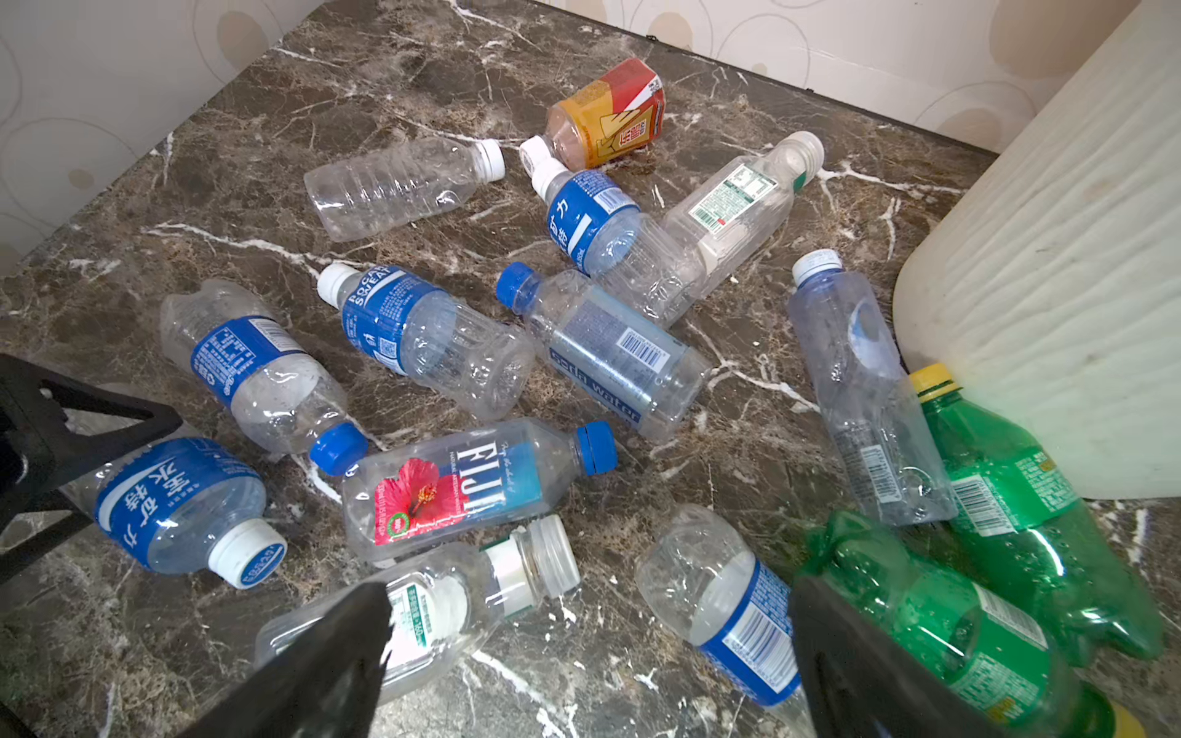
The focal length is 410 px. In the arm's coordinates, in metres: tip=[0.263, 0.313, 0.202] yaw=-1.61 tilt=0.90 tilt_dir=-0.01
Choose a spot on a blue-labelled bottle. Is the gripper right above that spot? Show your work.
Blue-labelled bottle: at (721, 607)
Spot straight below the gripper: (595, 581)
Error right in the image ≈ 0.064 m
Error up in the image ≈ -0.010 m
Image right, in the arm's axes = (cos(yaw), sin(yaw)) = (cos(-1.61), sin(-1.61)) = (-0.039, -0.999)
Image up, in the arm's axes = (-sin(yaw), cos(yaw)) = (0.999, -0.039)
Move = error right × image right + error up × image up = 0.064 × (-0.039, -0.999) + (-0.010) × (0.999, -0.039) = (-0.012, -0.064) m
Target = tip + move = (0.263, 0.313) + (-0.012, -0.064) = (0.251, 0.249) m
Distance to move = √((-0.012)² + (-0.064)²) = 0.065 m
Lined up (within 0.02 m)? 0.065 ≥ 0.02, so no
